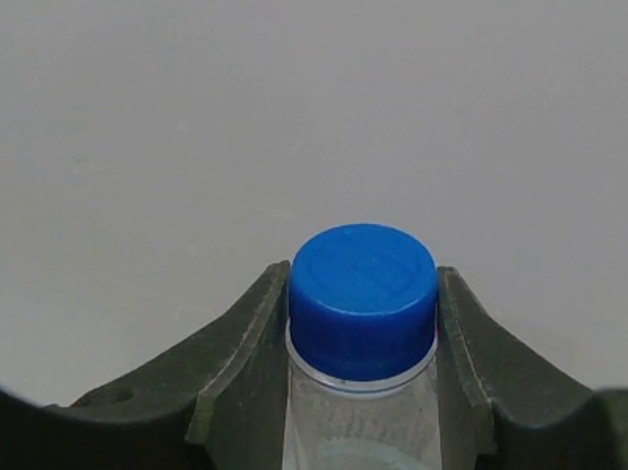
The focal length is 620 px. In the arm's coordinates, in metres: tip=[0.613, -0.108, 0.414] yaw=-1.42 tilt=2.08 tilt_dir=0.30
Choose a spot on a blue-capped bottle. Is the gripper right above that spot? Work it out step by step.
Blue-capped bottle: at (363, 459)
Going straight down, the gripper lands at: (367, 281)
Gap right in the image ≈ 0.009 m
Gap up in the image ≈ -0.019 m
Image right, in the arm's axes = (cos(yaw), sin(yaw)) = (cos(-1.42), sin(-1.42)) = (0.150, -0.989)
Image up, in the arm's axes = (-sin(yaw), cos(yaw)) = (0.989, 0.150)
Move = gap right · image right + gap up · image up = 0.009 · (0.150, -0.989) + (-0.019) · (0.989, 0.150) = (-0.017, -0.012) m
Goal = tip + move = (0.613, -0.108) + (-0.017, -0.012) = (0.596, -0.120) m
Distance to move = √((-0.017)² + (-0.012)²) = 0.021 m
Lined up (within 0.02 m)? 0.021 ≥ 0.02, so no
